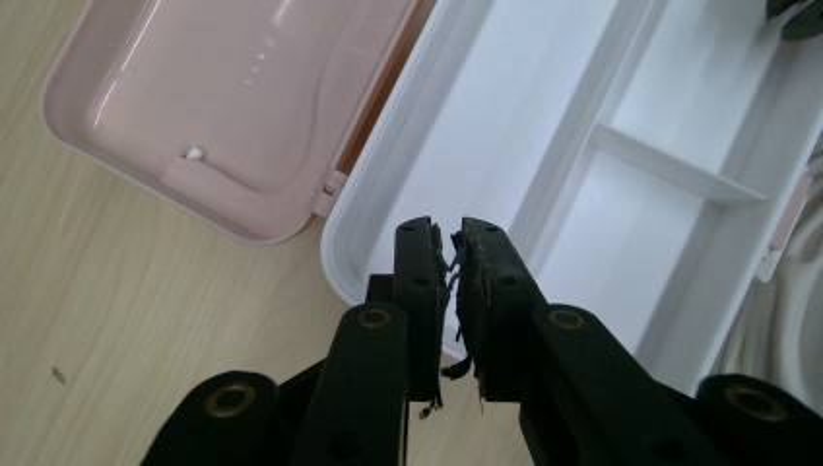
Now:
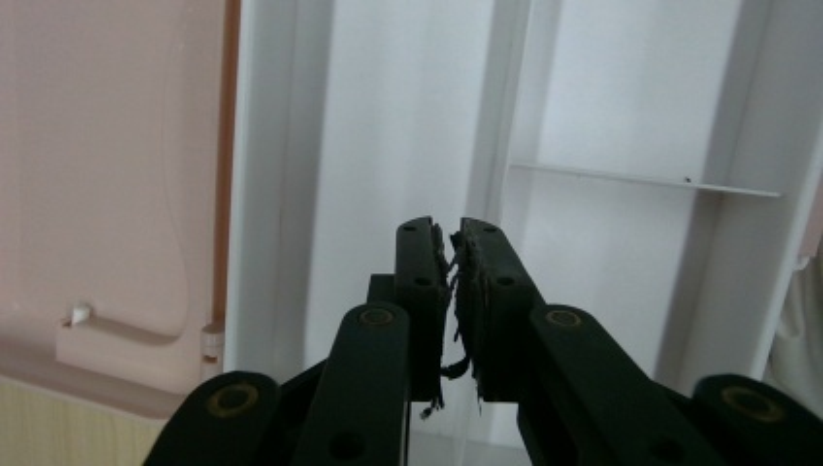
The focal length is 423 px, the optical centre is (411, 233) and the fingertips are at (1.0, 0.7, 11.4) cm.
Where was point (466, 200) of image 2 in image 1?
[544, 157]
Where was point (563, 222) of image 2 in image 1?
[611, 189]
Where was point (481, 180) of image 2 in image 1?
[559, 145]
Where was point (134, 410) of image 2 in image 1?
[234, 229]
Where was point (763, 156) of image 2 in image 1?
[761, 172]
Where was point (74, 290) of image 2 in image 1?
[192, 133]
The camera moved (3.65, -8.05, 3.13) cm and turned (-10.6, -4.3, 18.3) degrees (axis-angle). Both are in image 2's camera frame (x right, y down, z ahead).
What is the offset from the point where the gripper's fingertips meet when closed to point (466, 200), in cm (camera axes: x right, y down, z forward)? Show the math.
Match in image 1: (544, 157)
Lens distortion: small
With the camera's turn undone = (544, 157) rotated by (10.6, 4.3, -18.3) degrees = (542, 23)
Disparity in y = 23 − 200 = -177 px
Pixels from centre = 23 − 233 = -210 px
Depth = (focal length × move down − pixels from centre × move ahead) / disparity = (423 × (-8.05) − (-210) × 3.13) / (-177) = (-3405.15 − (-657.3)) / (-177) = -2747.85 / (-177) = 15.5 cm
Right of the camera = (x − centre x) × depth / focal length = (466 − 411) × 15.5 / 423 = 2.0 cm
Down from the camera = (y − centre y) × depth / focal length = (200 − 233) × 15.5 / 423 = -1.2 cm
Offset = (right, down, depth) − fingertips = (2.0, -1.2, 15.5) − (1.0, 0.7, 11.4) = (1.0, -1.9, 4.1) cm
Between the fingers? no
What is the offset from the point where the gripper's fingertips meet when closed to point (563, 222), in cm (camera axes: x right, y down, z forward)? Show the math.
Match in image 1: (611, 189)
Lens distortion: small
With the camera's turn undone = (611, 189) rotated by (10.6, 4.3, -18.3) degrees = (623, 32)
Disparity in y = 32 − 222 = -190 px
Pixels from centre = 32 − 233 = -201 px
Depth = (focal length × move down − pixels from centre × move ahead) / disparity = (423 × (-8.05) − (-201) × 3.13) / (-190) = (-3405.15 − (-629.13)) / (-190) = -2776.02 / (-190) = 14.6 cm
Right of the camera = (x − centre x) × depth / focal length = (563 − 411) × 14.6 / 423 = 5.2 cm
Down from the camera = (y − centre y) × depth / focal length = (222 − 233) × 14.6 / 423 = -0.4 cm
Offset = (right, down, depth) − fingertips = (5.2, -0.4, 14.6) − (1.0, 0.7, 11.4) = (4.2, -1.1, 3.2) cm
Between the fingers? no
